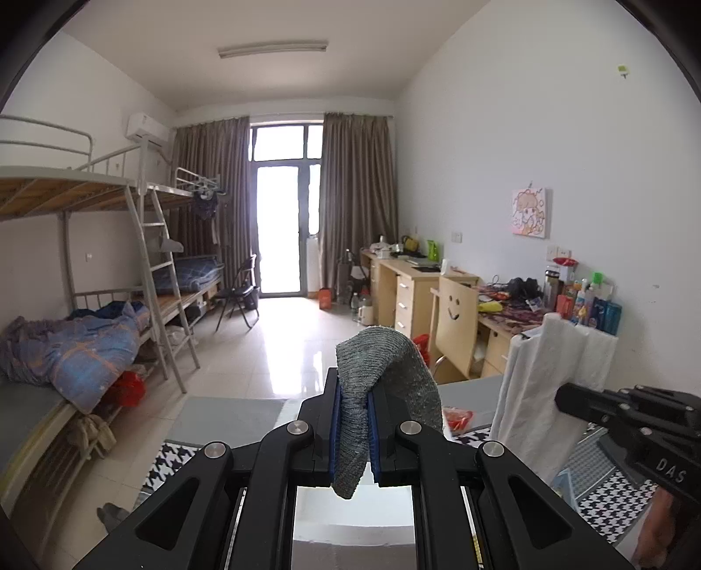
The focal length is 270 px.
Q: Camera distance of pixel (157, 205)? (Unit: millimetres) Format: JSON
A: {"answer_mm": 1534}
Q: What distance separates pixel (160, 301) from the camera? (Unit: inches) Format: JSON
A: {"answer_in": 79.3}
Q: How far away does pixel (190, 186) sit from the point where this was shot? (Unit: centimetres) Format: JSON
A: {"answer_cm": 223.8}
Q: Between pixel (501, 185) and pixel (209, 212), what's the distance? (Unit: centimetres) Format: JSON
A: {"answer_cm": 279.8}
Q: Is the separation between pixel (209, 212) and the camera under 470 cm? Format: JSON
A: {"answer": true}
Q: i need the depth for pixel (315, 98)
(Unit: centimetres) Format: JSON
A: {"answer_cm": 313.3}
